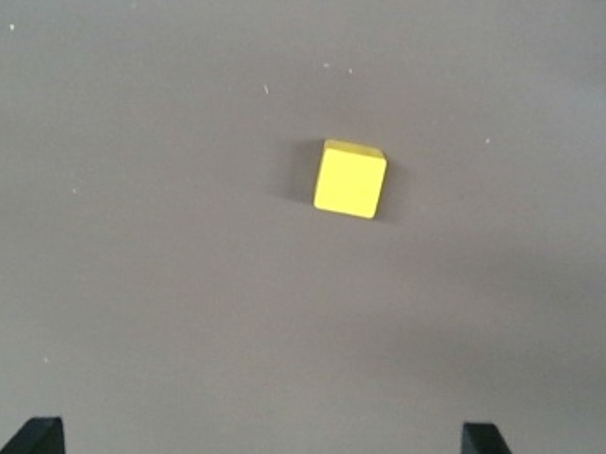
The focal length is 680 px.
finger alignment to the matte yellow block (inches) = right 1.7, up 1.1
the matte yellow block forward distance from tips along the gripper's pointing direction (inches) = 15.2
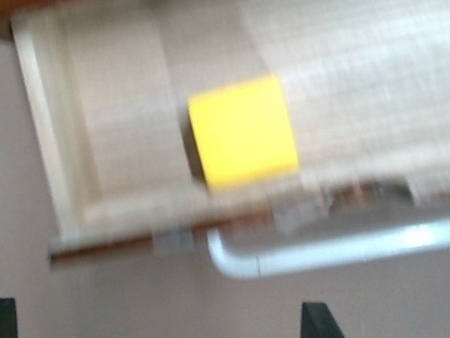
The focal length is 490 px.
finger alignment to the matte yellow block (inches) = right 1.4, up 2.3
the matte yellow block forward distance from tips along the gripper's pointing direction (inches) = 3.6
